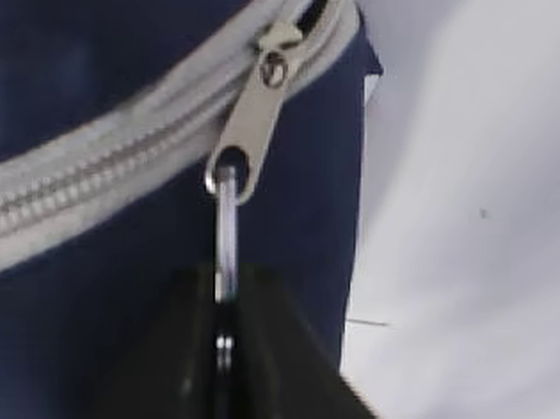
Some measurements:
From the viewpoint of this photo, pixel (242,286) is 11 cm away.
The depth of pixel (196,286) is 11 cm.
distance from pixel (516,178) to pixel (242,286) is roughly 20 cm
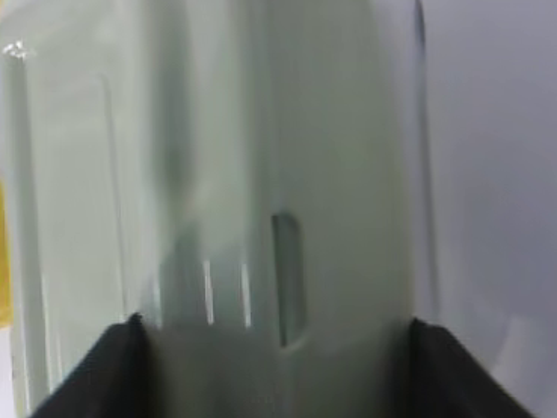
From the viewpoint of this photo, pixel (133,135) is 11 cm away.
The depth of pixel (26,301) is 17 cm.
distance from pixel (133,135) to pixel (230,207) is roughly 2 cm
